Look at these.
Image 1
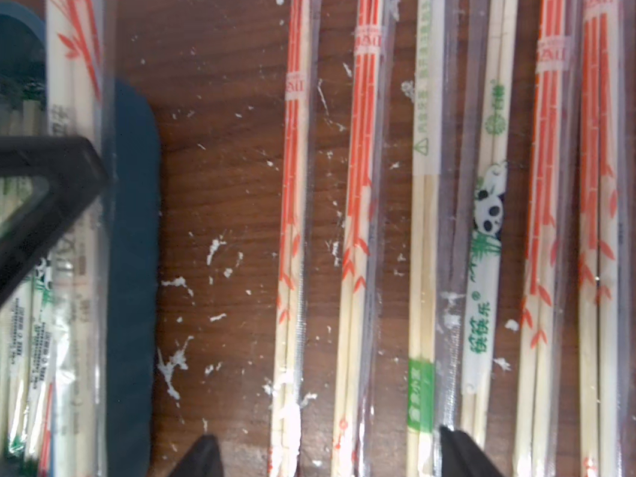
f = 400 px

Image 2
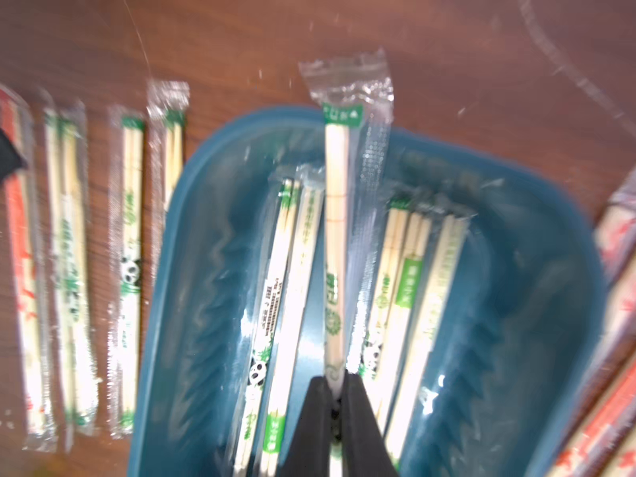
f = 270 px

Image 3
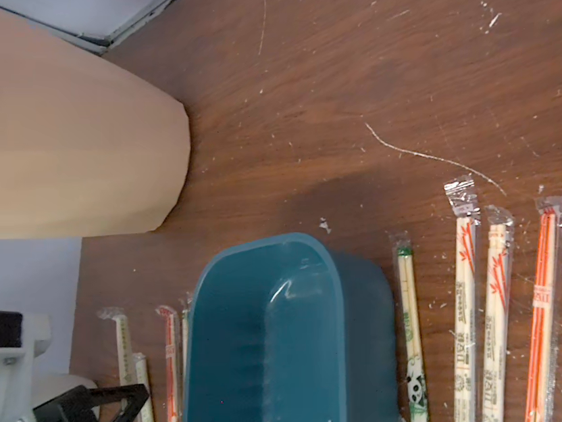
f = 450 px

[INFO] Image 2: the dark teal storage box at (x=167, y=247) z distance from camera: 0.111 m.
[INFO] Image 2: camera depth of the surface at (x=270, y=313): 0.173 m.
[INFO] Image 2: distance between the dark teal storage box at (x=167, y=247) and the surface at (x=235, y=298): 0.069 m.
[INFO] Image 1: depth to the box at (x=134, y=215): 0.204 m.
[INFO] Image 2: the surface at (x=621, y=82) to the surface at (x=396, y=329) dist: 0.183 m.
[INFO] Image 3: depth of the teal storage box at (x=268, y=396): 0.405 m.
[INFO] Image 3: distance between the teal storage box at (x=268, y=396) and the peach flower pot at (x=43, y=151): 0.274 m.
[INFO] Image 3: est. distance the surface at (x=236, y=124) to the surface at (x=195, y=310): 0.212 m.
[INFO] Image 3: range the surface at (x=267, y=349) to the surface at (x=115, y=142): 0.250 m.
